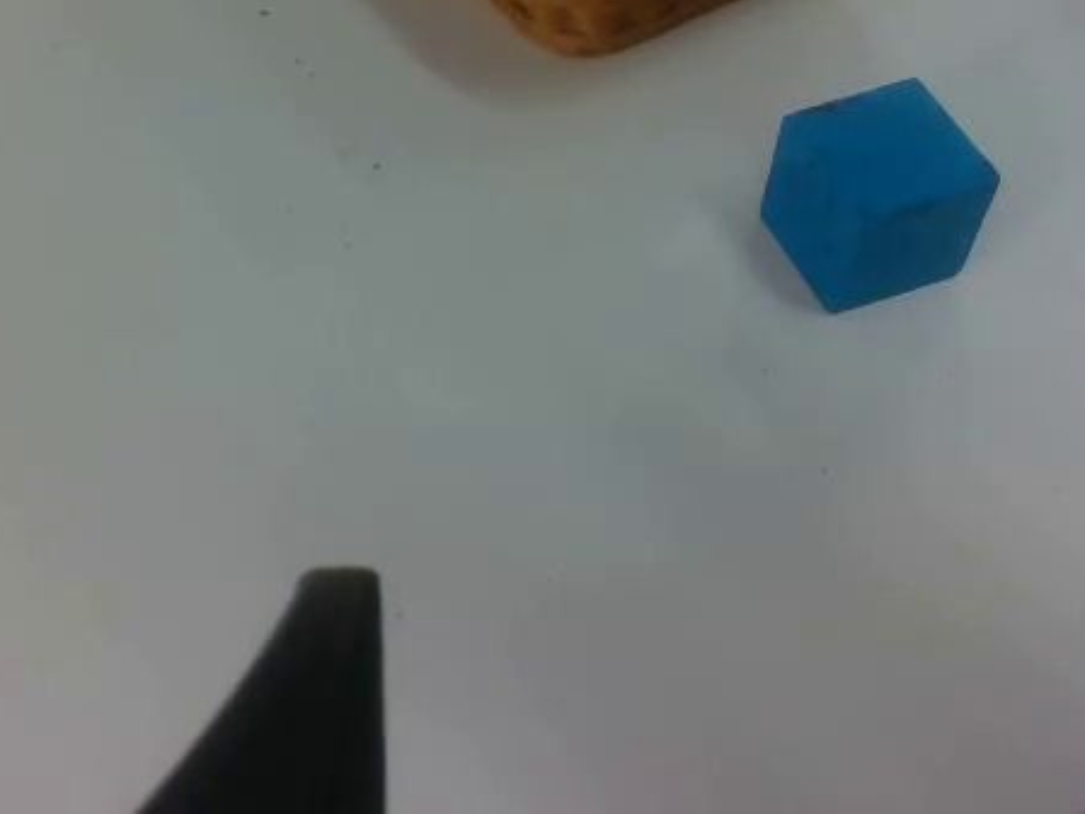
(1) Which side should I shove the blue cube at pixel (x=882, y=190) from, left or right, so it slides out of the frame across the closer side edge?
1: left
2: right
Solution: 1: left
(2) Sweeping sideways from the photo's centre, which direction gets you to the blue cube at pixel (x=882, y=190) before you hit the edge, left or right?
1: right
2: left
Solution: 1: right
